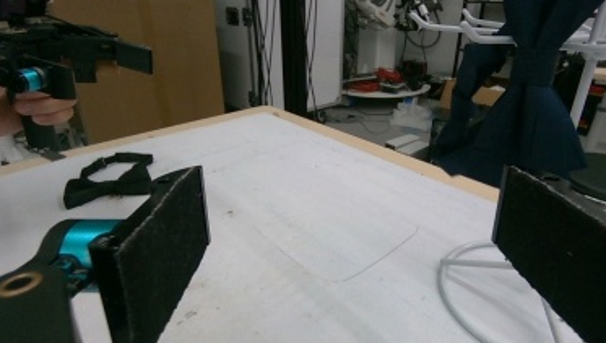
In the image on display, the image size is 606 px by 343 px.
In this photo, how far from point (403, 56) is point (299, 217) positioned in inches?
136.35

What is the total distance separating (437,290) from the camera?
29.5cm

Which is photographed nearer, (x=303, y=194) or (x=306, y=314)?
(x=306, y=314)

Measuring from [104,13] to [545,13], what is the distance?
194.5 centimetres

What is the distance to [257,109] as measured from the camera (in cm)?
83.3

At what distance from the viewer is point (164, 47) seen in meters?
1.861

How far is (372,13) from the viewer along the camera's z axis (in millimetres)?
2731

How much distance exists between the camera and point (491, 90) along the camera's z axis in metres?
2.290

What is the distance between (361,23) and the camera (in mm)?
2919

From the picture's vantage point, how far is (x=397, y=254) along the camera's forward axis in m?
0.337

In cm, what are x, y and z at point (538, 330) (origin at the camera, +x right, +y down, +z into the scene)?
(17.5, 11.8, 25.5)

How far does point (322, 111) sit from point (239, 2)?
100.9cm

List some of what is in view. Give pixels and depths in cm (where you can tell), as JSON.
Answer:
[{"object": "stand", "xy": [444, 286], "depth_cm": 29.2}, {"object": "hanging bow tie", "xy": [528, 98]}]

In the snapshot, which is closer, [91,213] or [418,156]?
[91,213]

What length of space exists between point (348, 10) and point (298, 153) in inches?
100.04

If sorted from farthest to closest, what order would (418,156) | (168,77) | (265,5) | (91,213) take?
1. (168,77)
2. (418,156)
3. (265,5)
4. (91,213)

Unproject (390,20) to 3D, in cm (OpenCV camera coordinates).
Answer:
(69.7, -120.1, 277.1)

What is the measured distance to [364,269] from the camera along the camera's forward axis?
1.051 ft
